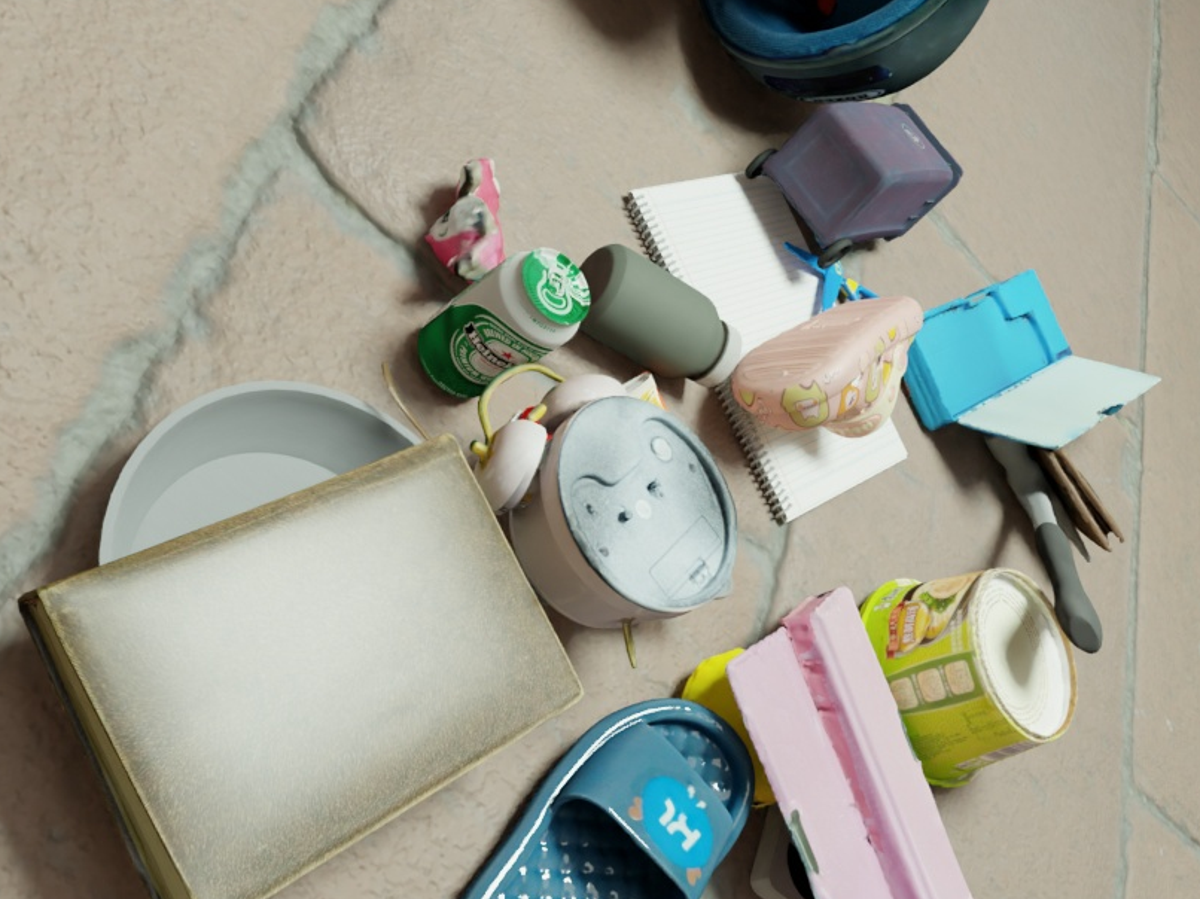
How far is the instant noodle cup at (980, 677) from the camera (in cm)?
92.2
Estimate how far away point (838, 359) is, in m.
0.893
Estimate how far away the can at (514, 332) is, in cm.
73.2
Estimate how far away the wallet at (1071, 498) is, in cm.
112.8
